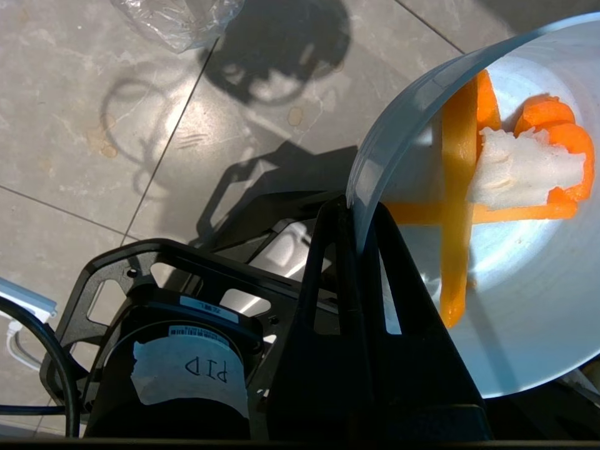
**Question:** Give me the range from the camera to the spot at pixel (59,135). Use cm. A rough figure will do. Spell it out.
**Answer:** sixty-nine centimetres

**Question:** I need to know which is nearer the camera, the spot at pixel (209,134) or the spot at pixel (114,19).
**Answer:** the spot at pixel (114,19)

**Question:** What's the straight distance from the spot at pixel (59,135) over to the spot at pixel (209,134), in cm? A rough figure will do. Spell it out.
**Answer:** twenty-four centimetres

